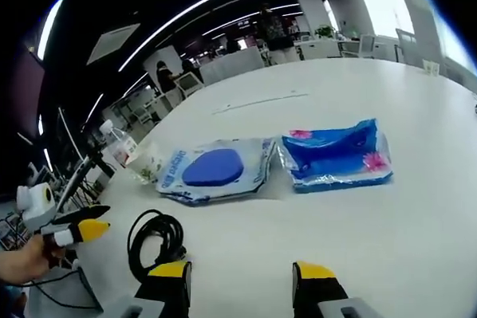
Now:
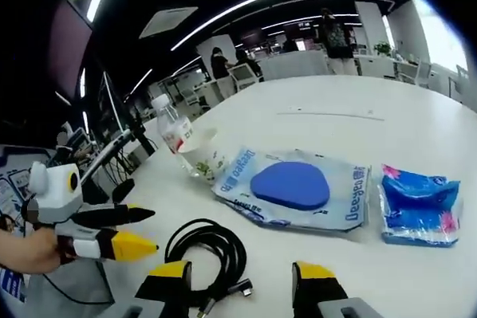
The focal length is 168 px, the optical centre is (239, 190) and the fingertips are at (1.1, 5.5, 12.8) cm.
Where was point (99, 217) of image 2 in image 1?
[69, 219]
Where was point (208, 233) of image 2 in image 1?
[154, 222]
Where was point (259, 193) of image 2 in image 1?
[188, 181]
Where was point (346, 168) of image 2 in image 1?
[257, 143]
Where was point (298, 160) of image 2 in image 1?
[218, 148]
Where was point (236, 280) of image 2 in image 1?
[175, 250]
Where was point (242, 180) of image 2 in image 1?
[177, 175]
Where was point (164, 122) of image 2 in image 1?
[112, 143]
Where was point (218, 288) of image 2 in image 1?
[162, 257]
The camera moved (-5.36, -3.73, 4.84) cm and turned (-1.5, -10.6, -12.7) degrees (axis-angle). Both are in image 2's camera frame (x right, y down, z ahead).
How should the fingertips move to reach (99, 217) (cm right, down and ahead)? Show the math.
Match in image 1: (69, 219)
Lens distortion: too large to triangulate
Depth ≈ 18.0 cm
Right of the camera ≈ -20.6 cm
Down from the camera ≈ 4.1 cm
Offset = (right, down, depth) - fingertips = (-20.6, 4.1, 18.0) - (1.1, 5.5, 12.8) = (-21.7, -1.4, 5.2) cm
Between the fingers? no
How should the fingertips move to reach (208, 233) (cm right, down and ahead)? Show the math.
Match in image 1: (154, 222)
Lens distortion: large, but it has little effect on this depth
Corrected for the turn = (154, 222) rotated by (1.5, 10.6, 12.7) degrees = (186, 201)
Shift in y = 201 - 233 = -32 px
Pixels from centre = 201 - 190 = 11 px
Depth = (focal length × move down - pixels from centre × move ahead) / shift = (168 × (-3.73) - 11 × 4.84) / (-32) = (-626.64 - 53.24) / (-32) = -679.88 / (-32) = 21.2 cm
Right of the camera ≈ -4.1 cm
Down from the camera ≈ 5.7 cm
Offset = (right, down, depth) - fingertips = (-4.1, 5.7, 21.2) - (1.1, 5.5, 12.8) = (-5.2, 0.2, 8.4) cm
Between the fingers? no
